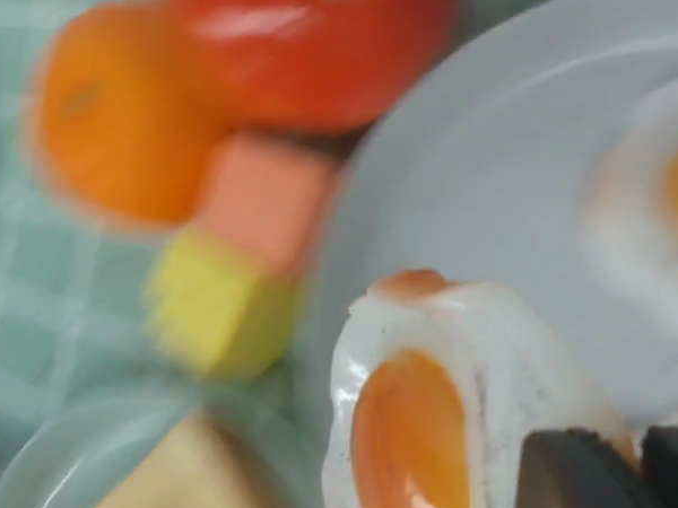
> Along the viewing direction, how far away is point x=157, y=58 in inches? Leave out the unit.
12.3
> Depth of point x=101, y=198 from the viewer in inches? Leave out the unit.
12.7
> Depth check: is point x=125, y=9 in front of point x=622, y=11 from the camera's point of view? Reply YES or NO.
NO
